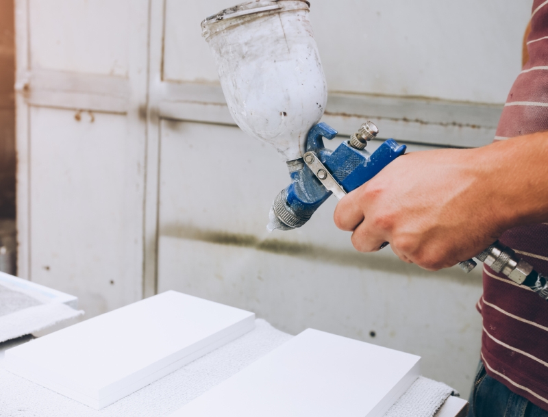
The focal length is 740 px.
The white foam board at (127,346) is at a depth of 30 inches.
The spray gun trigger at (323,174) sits 28 inches from the camera.
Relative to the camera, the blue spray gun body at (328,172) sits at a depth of 28 inches.
